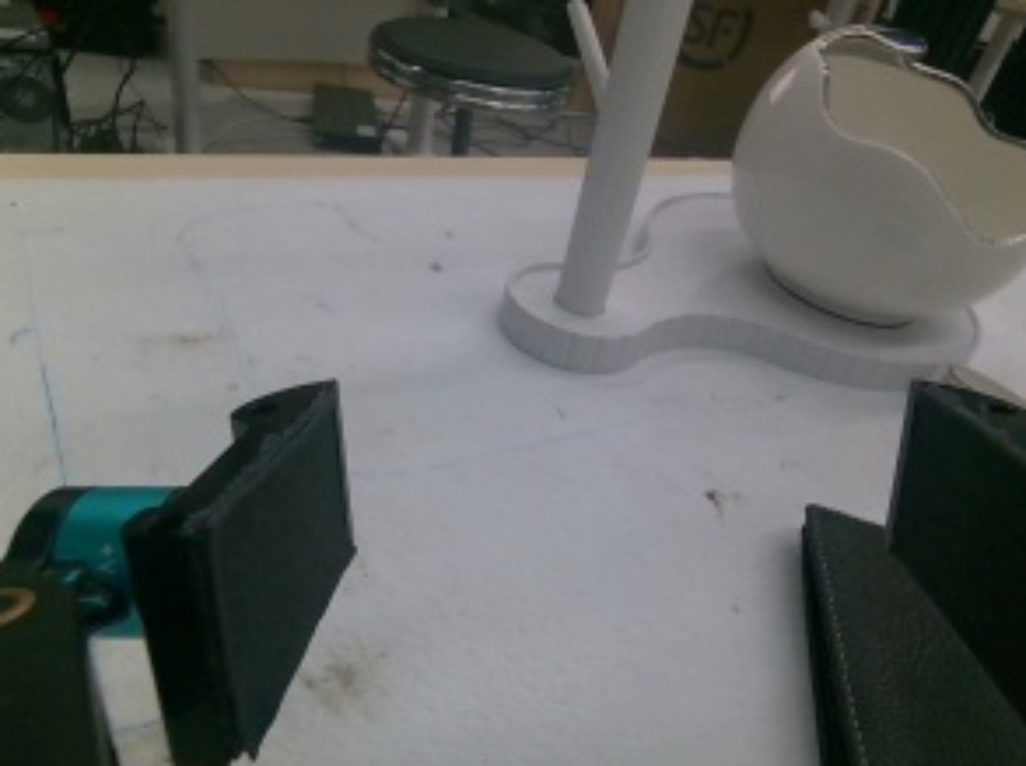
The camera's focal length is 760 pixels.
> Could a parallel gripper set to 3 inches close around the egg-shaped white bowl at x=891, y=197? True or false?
False
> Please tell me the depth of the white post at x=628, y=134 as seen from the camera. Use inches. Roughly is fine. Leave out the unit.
10
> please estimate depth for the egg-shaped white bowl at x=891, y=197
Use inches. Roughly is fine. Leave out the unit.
11
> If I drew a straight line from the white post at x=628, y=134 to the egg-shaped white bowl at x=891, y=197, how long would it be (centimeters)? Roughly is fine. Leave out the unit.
10
